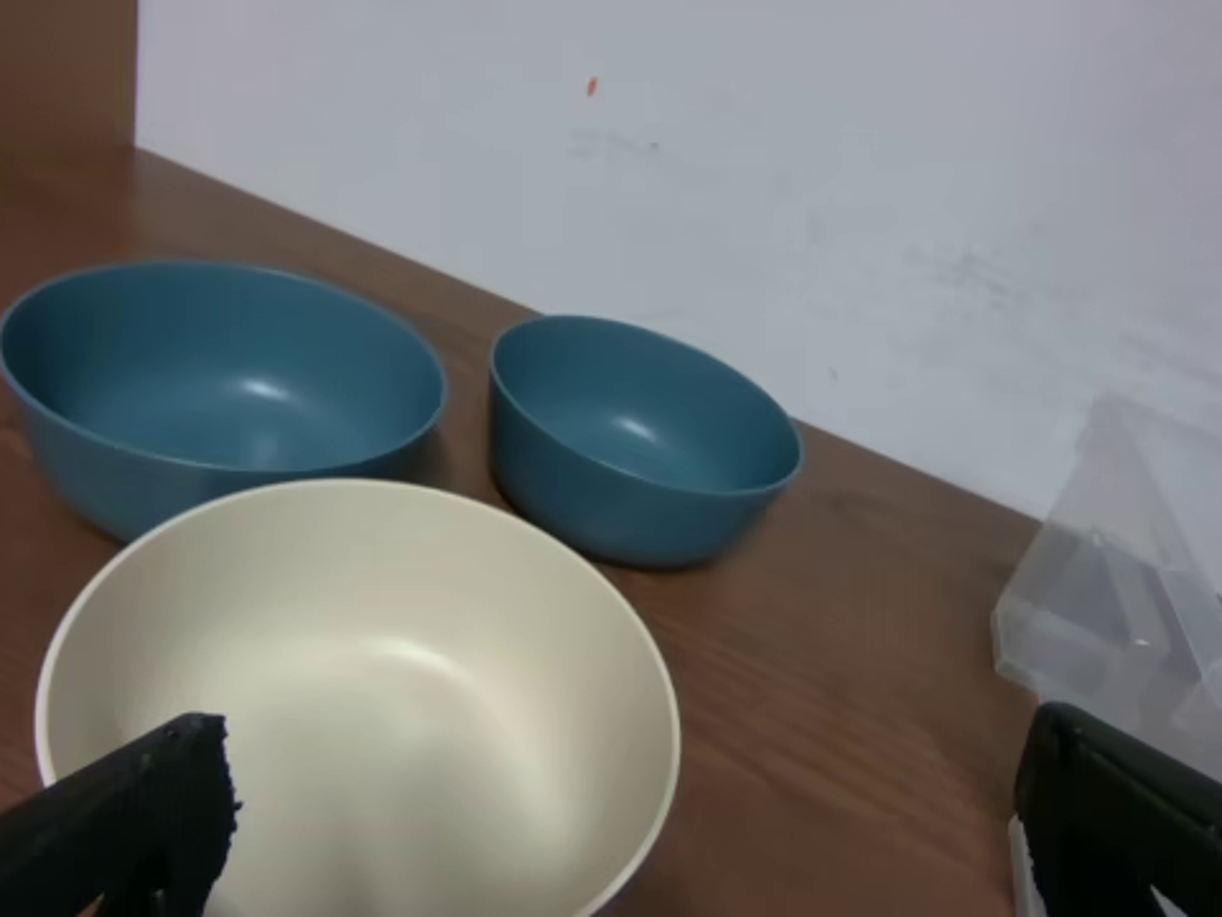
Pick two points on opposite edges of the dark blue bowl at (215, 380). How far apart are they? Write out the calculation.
Real size ≈ 16.0 cm
Edges: (23, 424), (412, 334)
Size in the image = √((412 − 23)² + (424 − 334)²) = 399 px
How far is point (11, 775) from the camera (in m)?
0.236
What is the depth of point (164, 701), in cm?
24.8
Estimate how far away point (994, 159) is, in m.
0.503
